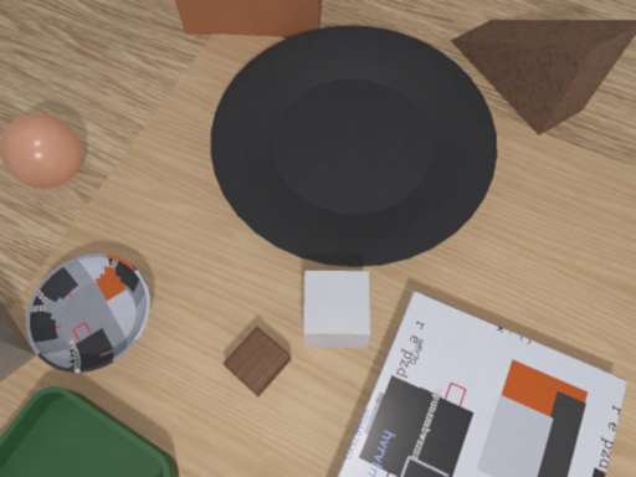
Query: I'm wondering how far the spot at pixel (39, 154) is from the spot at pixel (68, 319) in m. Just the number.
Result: 0.12
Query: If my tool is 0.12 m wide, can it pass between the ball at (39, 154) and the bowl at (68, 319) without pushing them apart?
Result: No.
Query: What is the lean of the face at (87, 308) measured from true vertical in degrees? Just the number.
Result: 90
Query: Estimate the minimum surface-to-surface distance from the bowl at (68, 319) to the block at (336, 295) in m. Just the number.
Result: 0.11
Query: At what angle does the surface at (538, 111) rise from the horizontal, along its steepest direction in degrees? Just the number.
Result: 90
